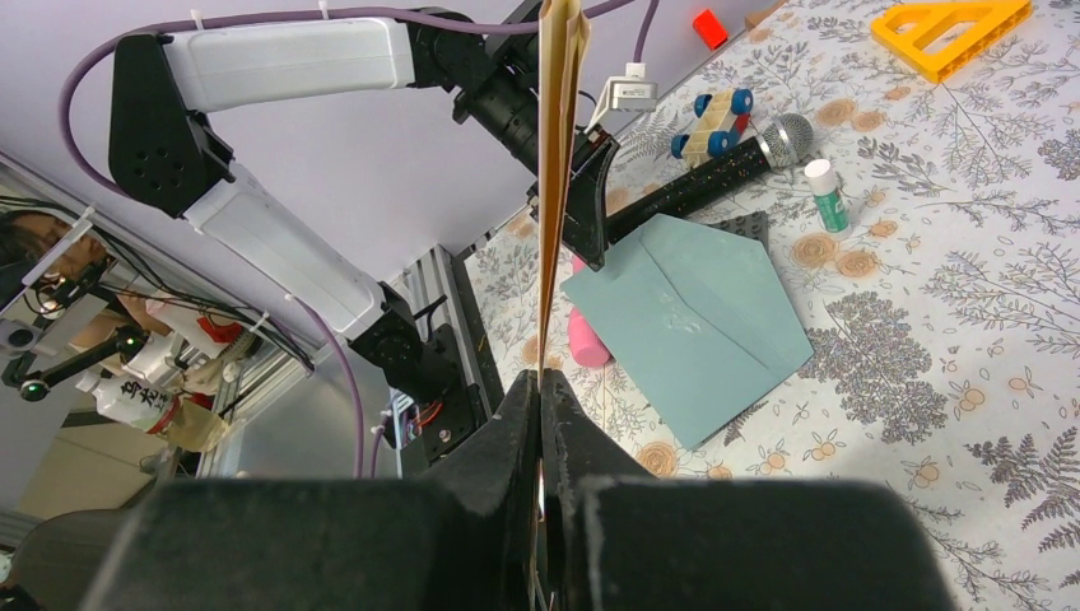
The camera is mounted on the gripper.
**Planning a pinch grasp on the envelope located at (684, 306): how wide is it (centimeters)?**
15.9 cm

**What distance separates the small white cap located at (819, 172) from the envelope located at (684, 306) (centimeters)?**
15.6 cm

